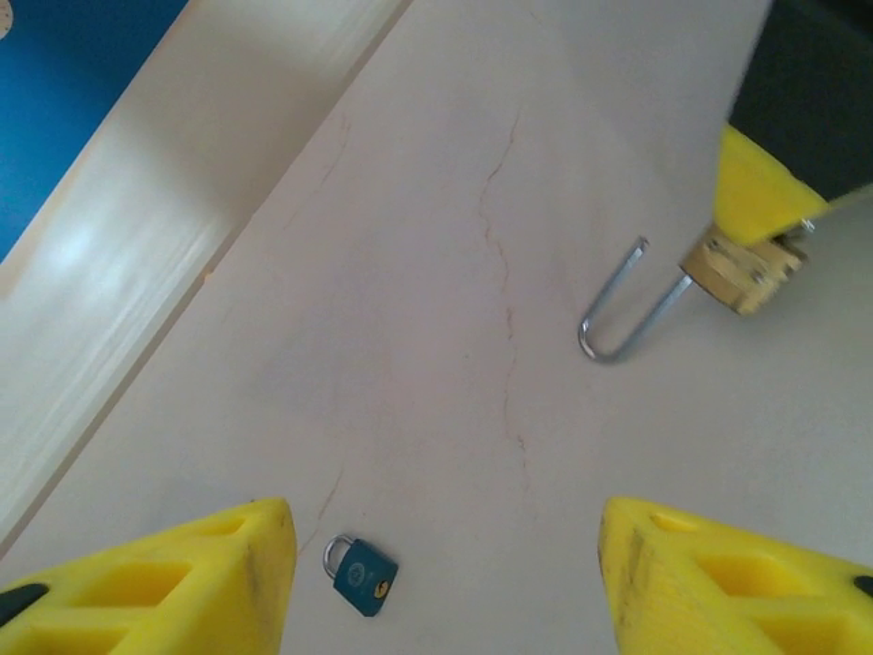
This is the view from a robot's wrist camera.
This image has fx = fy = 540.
1. Which way, right or left, should the view swing so the shot moves off the long shackle at (621, 307) and onto the small blue padlock at (363, 575)?
A. left
B. right
A
2. If this photo were cut into a left photo and a right photo, which one, right or left, would the long shackle at (621, 307) mostly fit into?
A. left
B. right
B
